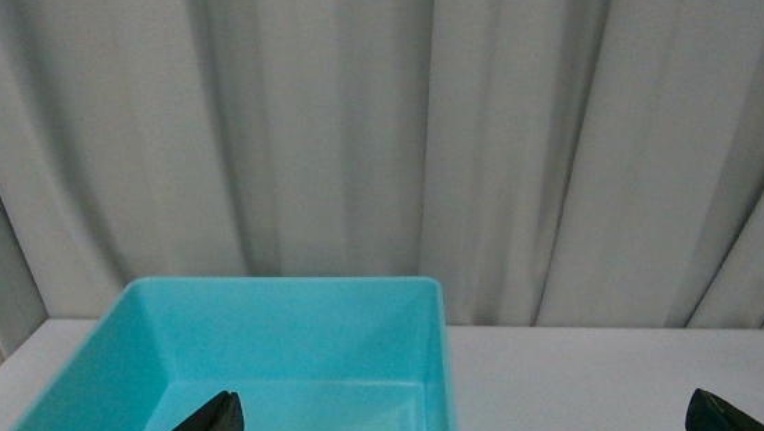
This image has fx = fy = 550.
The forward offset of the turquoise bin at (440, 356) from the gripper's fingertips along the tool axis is 208 mm.
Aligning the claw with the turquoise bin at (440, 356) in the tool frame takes 14 mm right and 153 mm down.
